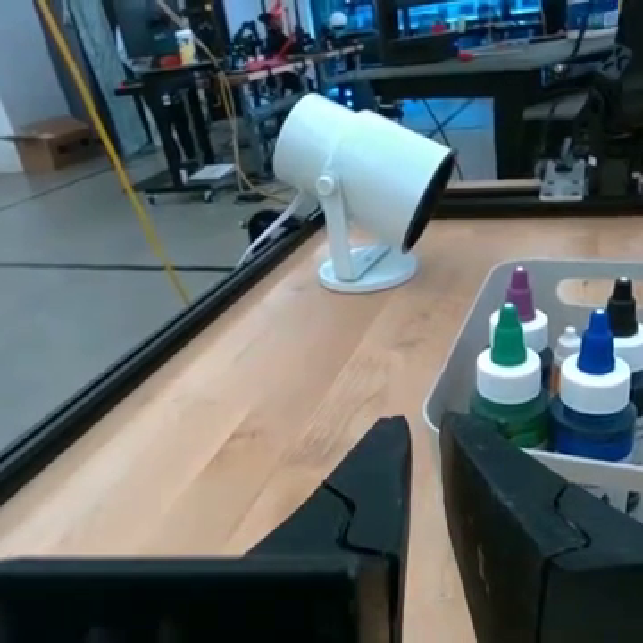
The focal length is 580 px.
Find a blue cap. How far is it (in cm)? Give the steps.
Location: (597, 350)
Edge pixels: (595, 309), (595, 374)
Span in the image = 374 - 309 = 65 px
Physical span ≈ 2.6 cm
Distance = focal length * physical span / span in the image = 580 * 2.6 / 65 = 23.2 cm
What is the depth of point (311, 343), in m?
0.495
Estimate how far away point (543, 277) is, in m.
0.386
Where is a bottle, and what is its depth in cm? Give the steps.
Location: (509, 399)
Edge pixels: (477, 375), (540, 375)
Span in the image = 540 - 477 = 63 px
Physical span ≈ 2.6 cm
Distance = focal length * physical span / span in the image = 580 * 2.6 / 63 = 23.9 cm
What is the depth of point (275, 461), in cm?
36.6
